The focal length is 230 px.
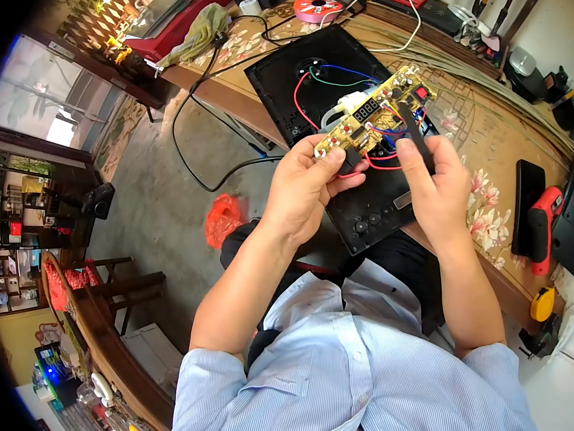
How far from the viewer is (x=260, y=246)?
0.243m

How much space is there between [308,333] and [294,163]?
22.9 cm

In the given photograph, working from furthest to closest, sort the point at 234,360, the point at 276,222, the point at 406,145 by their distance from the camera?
the point at 234,360, the point at 276,222, the point at 406,145

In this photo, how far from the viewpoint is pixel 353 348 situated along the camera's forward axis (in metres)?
0.261

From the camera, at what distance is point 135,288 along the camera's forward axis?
1.461 metres

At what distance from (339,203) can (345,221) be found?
2.5 centimetres

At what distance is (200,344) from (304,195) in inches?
9.49

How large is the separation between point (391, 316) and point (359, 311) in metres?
0.065

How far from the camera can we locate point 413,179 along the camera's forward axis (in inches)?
7.49

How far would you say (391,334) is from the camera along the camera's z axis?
254 mm

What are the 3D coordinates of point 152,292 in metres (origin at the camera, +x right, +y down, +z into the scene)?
(-0.968, 0.521, 1.360)

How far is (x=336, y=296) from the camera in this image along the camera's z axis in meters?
0.380

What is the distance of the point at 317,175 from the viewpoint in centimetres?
23.0

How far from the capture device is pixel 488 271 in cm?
24.9

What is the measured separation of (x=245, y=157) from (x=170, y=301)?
1017 mm

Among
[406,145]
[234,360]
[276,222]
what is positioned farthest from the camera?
[234,360]

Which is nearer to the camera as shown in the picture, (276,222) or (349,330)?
(276,222)

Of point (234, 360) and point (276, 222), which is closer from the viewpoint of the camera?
point (276, 222)

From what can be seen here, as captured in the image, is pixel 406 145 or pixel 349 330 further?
pixel 349 330

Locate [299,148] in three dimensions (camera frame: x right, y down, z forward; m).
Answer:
(0.013, -0.076, 0.254)

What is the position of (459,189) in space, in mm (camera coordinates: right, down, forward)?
(158, -25, 168)

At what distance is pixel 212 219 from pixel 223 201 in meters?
0.113

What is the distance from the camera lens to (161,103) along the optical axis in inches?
53.17
